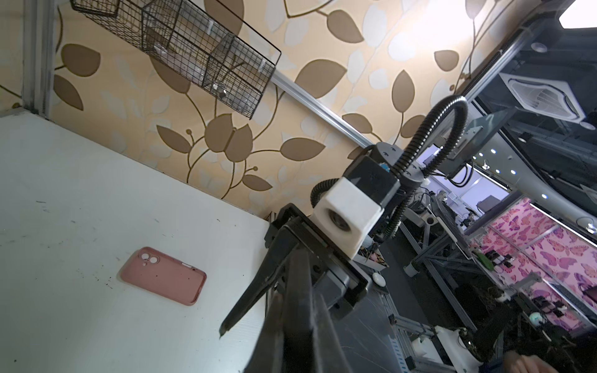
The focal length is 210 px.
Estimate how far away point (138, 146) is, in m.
0.66
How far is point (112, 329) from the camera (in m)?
0.34
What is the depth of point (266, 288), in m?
0.17
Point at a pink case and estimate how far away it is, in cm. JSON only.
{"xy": [163, 280], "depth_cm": 43.3}
